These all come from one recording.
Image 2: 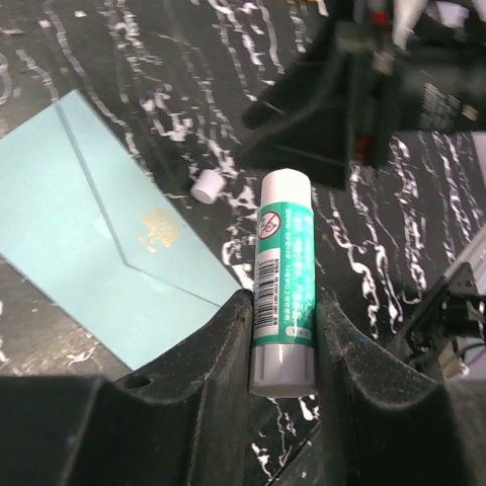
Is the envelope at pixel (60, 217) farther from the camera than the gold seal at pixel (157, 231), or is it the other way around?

the gold seal

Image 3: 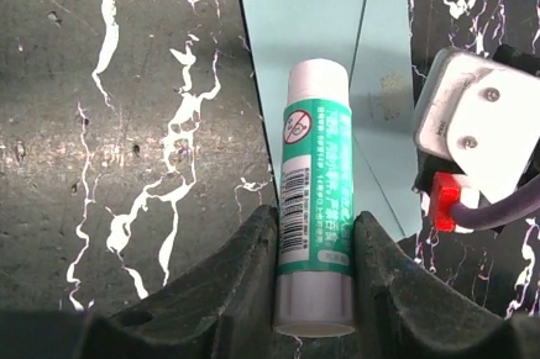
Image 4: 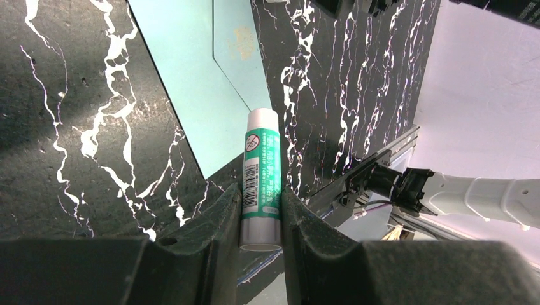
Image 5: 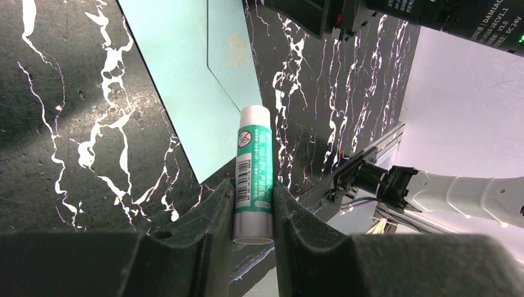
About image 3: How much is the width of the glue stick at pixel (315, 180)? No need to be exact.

approximately 2 centimeters

